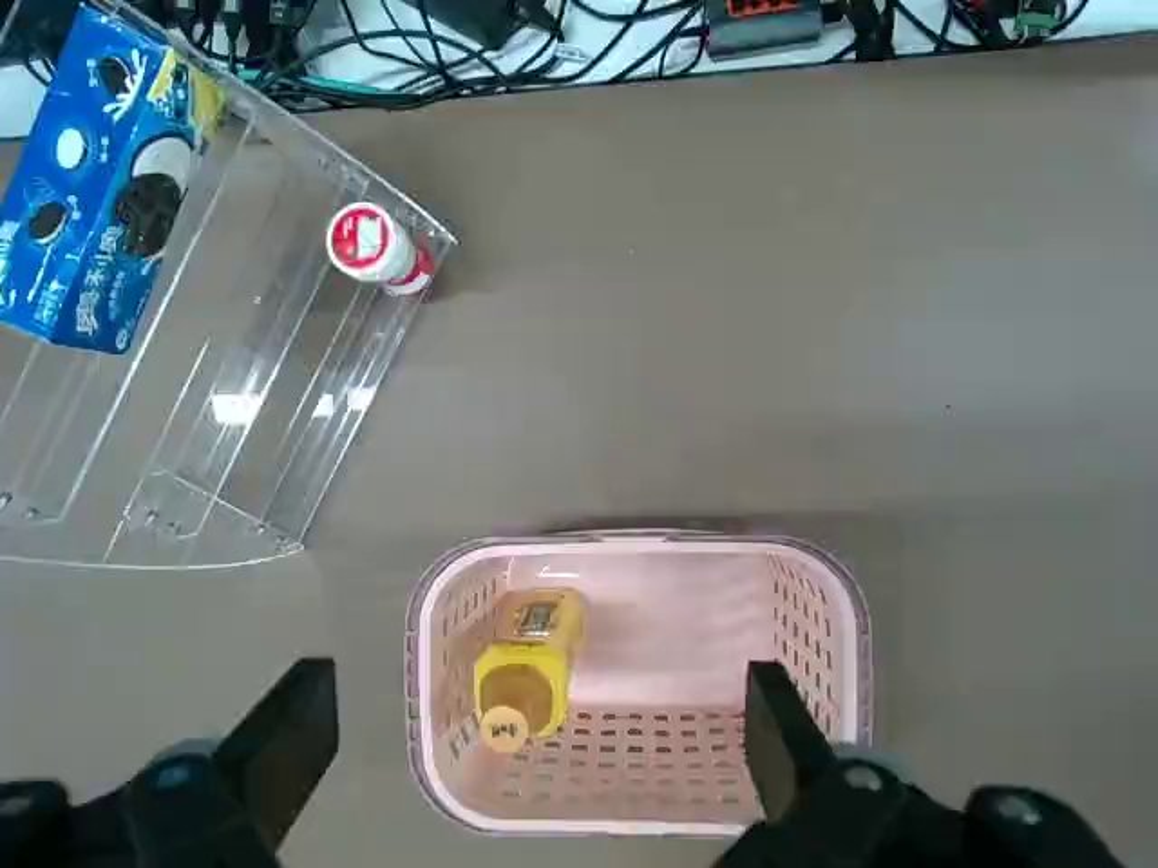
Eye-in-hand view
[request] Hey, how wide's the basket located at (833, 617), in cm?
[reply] 19.3 centimetres
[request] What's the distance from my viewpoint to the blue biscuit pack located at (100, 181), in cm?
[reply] 37.8 centimetres
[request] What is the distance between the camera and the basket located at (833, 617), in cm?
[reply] 45.8 centimetres
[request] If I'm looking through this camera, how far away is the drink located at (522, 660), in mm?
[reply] 453 millimetres
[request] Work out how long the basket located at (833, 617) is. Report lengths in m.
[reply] 0.299 metres
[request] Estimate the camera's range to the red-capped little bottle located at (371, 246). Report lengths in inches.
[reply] 20.0 inches
